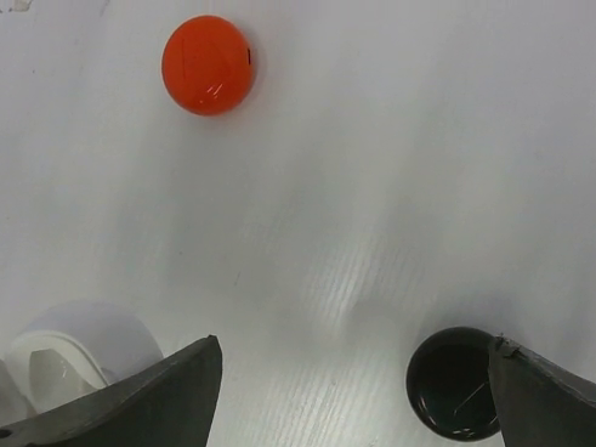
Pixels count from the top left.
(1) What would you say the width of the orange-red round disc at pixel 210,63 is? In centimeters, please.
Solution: 4.8 centimetres
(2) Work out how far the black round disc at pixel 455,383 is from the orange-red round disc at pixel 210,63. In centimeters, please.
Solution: 19.3 centimetres
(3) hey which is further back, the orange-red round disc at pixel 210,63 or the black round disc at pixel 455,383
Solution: The orange-red round disc
